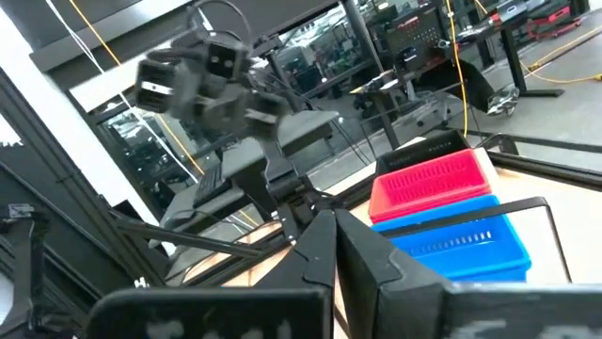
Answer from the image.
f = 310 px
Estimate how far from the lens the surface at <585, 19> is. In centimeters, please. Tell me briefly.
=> The z-distance from the camera to the surface at <585, 19> is 402.2 centimeters.
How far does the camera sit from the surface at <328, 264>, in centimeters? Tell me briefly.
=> The distance between the lens and the surface at <328, 264> is 6.7 centimeters.
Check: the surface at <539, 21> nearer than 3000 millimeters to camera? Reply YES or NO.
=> NO
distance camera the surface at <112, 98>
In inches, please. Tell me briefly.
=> Measured from the camera, the surface at <112, 98> is 135.9 inches away.
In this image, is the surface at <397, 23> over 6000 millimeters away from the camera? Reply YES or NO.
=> NO
